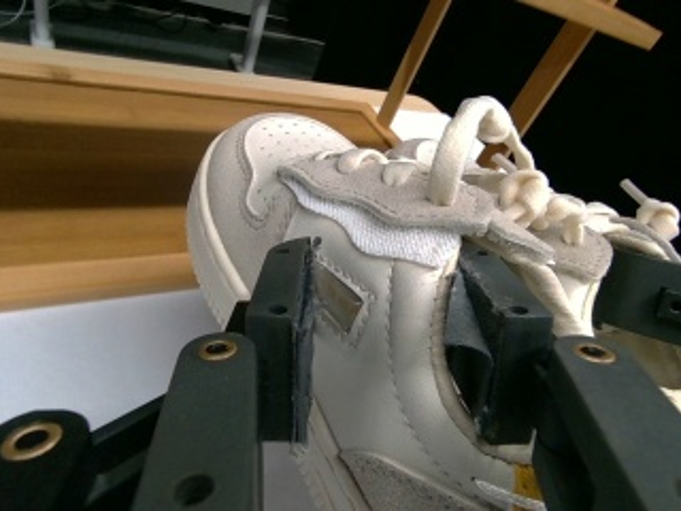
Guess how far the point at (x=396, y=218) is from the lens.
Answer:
104 millimetres
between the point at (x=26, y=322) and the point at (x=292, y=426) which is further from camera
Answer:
The point at (x=26, y=322)
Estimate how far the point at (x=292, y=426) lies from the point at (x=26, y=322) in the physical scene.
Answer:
188 millimetres
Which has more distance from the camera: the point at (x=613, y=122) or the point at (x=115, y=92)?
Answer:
The point at (x=613, y=122)
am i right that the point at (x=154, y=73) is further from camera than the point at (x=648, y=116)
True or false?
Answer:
False
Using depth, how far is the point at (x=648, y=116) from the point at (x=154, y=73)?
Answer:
977 millimetres
